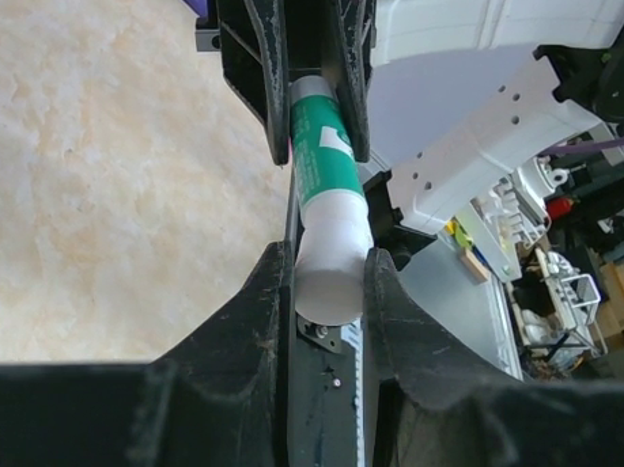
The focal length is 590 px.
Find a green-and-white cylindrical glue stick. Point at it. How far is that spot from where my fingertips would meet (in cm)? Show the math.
Where the fingertips would meet: at (329, 263), depth ≈ 14.9 cm
Green-and-white cylindrical glue stick: at (333, 204), depth ≈ 15.6 cm
Ahead = object depth - fingertip depth = 15.6 - 14.9 = 0.7 cm
Right of the fingertips ≈ 0.1 cm
Down from the fingertips ≈ -1.5 cm
Total distance = √(ahead² + right² + down²) = √(0.7² + 0.1² + (-1.5)²) = 1.7 cm
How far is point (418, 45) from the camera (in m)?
0.38
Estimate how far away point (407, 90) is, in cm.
88.7
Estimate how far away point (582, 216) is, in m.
4.25
